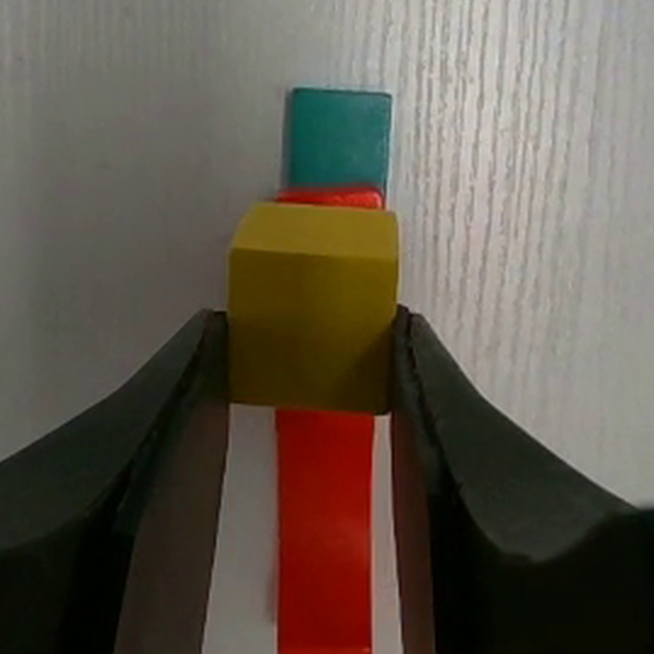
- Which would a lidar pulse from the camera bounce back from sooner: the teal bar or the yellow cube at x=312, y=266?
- the yellow cube
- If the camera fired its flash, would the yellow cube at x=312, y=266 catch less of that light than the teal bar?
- no
